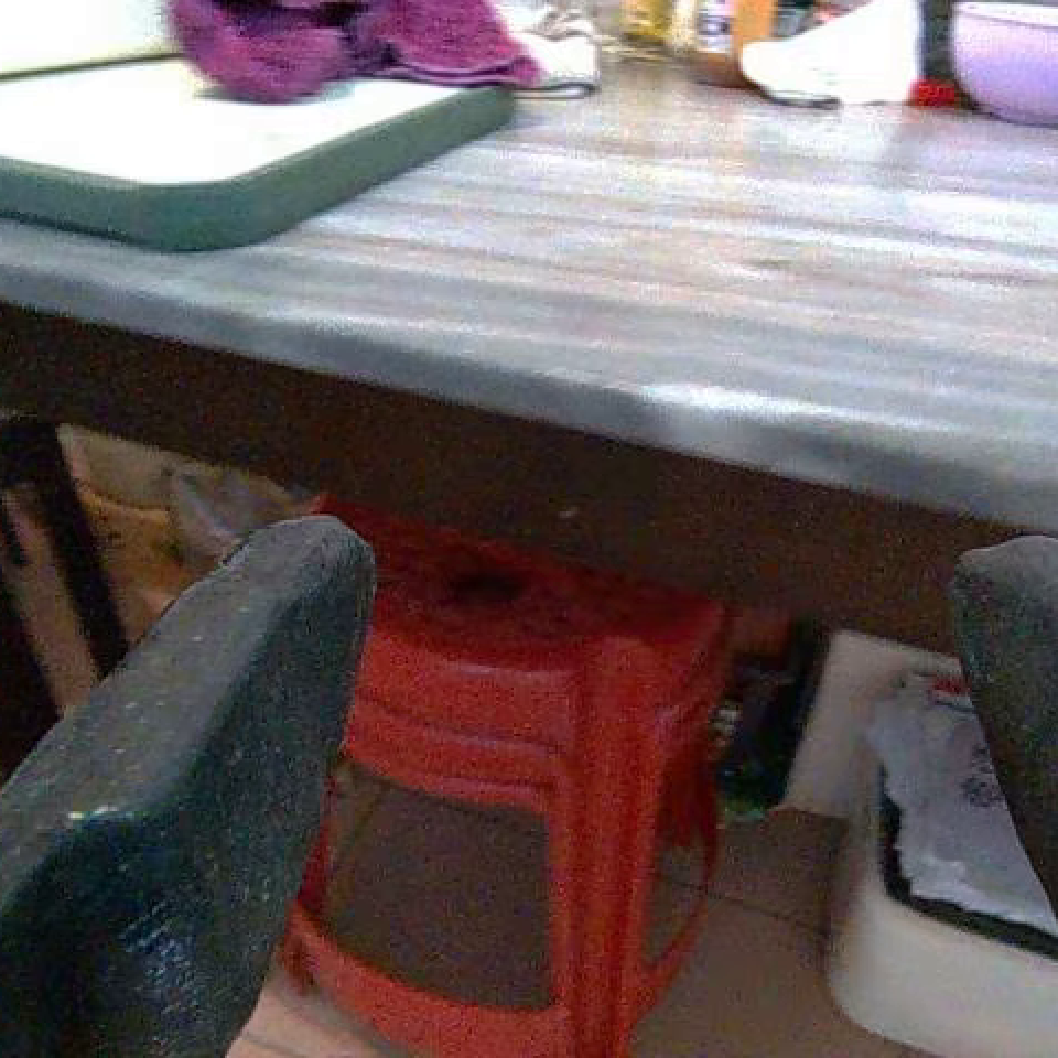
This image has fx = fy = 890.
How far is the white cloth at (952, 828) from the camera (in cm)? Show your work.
True size ~ 18.4 cm
Endpoints: (898, 690), (986, 914)
Size in the image = sqrt((986 - 898)**2 + (914 - 690)**2) = 241 px
Depth = focal length * true size / size in the image = 890 * 18.4 / 241 = 68.0 cm
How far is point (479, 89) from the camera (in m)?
0.449
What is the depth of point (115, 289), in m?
0.269
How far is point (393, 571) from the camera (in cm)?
53.6
